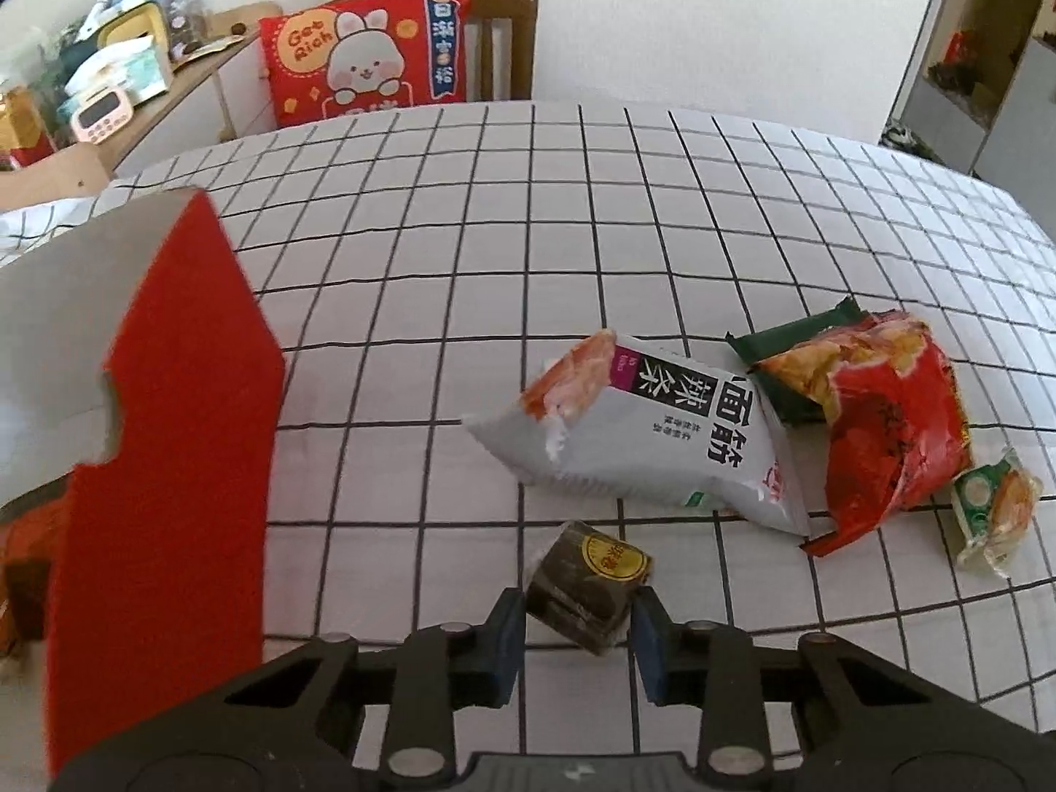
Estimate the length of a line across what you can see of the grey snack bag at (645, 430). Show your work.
True span ≈ 5.4 cm
Edge pixels: (632, 499), (661, 349)
Span in pixels = √((661 − 632)² + (499 − 349)²) = 153 px
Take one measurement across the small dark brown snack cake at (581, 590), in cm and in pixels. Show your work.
True span ≈ 3.1 cm
Edge pixels: (561, 634), (608, 535)
Span in pixels = √((608 − 561)² + (634 − 535)²) = 110 px
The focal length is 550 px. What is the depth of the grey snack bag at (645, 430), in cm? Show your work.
Depth = focal length × true span ÷ span in pixels = 550 × 5.4 ÷ 153 = 19.4 cm
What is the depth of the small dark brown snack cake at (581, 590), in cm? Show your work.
Depth = focal length × true span ÷ span in pixels = 550 × 3.1 ÷ 110 = 15.5 cm
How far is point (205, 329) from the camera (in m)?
0.154
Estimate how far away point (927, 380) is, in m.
0.169
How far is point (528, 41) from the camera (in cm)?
69.8
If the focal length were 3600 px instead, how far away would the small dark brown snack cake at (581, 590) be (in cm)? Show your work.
Depth = focal length × true span ÷ span in pixels = 3600 × 3.1 ÷ 110 = 101.5 cm
